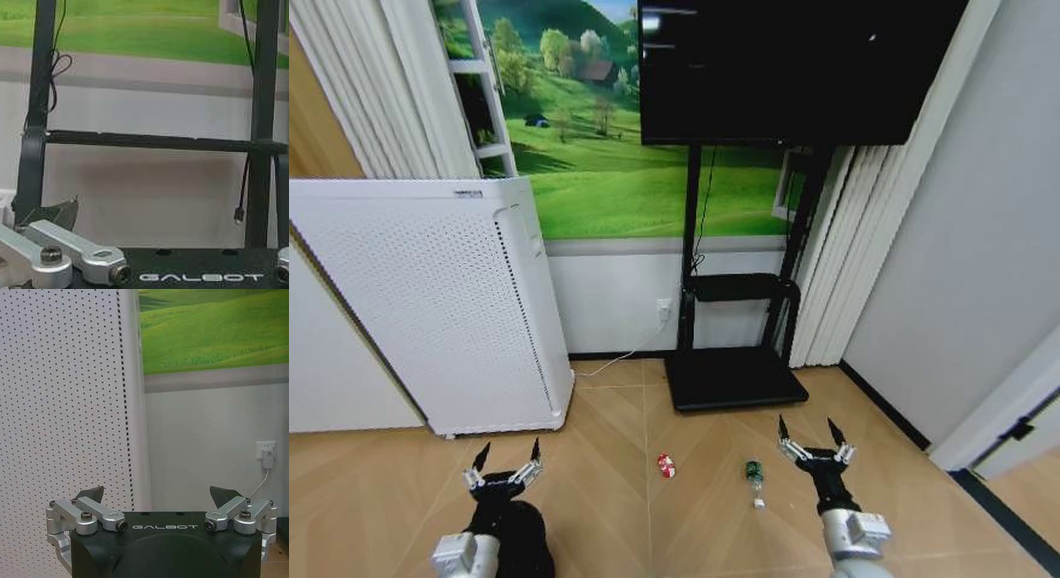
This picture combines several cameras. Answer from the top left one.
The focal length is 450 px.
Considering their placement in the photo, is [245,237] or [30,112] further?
[245,237]

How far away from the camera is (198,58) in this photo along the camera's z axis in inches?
45.50

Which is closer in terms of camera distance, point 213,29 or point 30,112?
point 30,112

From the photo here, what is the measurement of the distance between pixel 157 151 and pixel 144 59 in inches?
9.30

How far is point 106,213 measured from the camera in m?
1.15

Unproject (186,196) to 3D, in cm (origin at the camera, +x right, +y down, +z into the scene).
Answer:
(11.1, 13.3, 117.7)

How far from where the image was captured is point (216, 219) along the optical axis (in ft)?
3.92

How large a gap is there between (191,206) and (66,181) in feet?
1.07

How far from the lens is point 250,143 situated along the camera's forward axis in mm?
883

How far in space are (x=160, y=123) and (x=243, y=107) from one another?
227 millimetres

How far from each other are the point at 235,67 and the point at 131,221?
0.48 m

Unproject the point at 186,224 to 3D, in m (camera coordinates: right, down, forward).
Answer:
(0.111, 0.207, 1.183)

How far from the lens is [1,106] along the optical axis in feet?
3.60

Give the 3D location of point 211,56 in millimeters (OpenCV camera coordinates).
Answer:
(175, -228, 1160)

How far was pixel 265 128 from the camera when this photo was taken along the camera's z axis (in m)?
1.06

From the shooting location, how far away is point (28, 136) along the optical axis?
2.921 ft

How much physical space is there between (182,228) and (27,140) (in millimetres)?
496

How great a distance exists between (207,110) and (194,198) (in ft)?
0.76

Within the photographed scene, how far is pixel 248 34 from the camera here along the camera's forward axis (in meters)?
1.17

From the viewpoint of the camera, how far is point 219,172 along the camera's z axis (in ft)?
3.89
